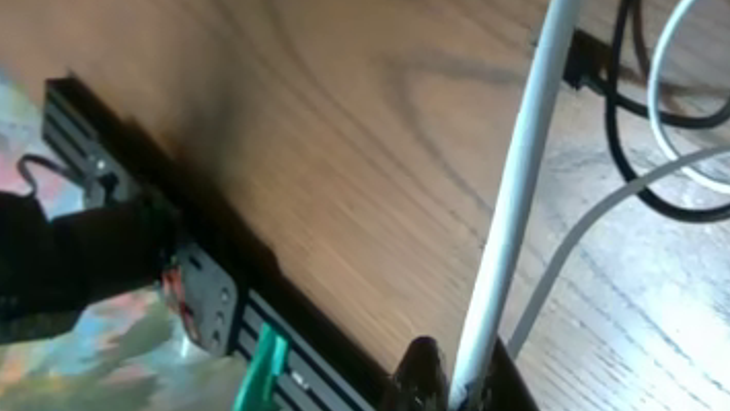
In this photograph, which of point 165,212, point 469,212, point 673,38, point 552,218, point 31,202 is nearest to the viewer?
point 673,38

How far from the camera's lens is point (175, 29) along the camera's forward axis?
18.64 inches

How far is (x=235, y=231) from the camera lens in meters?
0.471

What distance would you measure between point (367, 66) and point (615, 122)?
141 millimetres

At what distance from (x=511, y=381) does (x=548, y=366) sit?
0.252 metres

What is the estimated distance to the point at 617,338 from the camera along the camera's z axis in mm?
282

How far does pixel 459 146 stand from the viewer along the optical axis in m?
0.320

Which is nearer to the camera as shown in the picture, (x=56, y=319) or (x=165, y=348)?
(x=56, y=319)

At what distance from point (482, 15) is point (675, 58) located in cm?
9.1

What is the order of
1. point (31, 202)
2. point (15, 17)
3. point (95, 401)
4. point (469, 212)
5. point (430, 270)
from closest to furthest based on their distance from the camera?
point (469, 212), point (430, 270), point (31, 202), point (15, 17), point (95, 401)

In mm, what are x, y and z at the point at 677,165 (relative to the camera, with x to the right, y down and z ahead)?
(121, -15, 246)

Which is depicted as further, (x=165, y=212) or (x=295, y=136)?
(x=165, y=212)

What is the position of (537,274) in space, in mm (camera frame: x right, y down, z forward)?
(80, 32, 304)

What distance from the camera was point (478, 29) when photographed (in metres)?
0.298

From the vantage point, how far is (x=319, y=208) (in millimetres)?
404

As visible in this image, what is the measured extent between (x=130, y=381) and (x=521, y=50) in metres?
1.438

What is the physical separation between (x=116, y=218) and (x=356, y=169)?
0.626 feet

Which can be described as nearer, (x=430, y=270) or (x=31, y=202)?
(x=430, y=270)

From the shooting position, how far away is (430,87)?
0.325 m

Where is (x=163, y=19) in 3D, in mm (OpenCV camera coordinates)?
(-141, -133, 481)

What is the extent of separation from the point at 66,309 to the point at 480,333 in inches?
15.46

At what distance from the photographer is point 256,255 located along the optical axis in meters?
0.459

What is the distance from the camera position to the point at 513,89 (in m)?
0.291
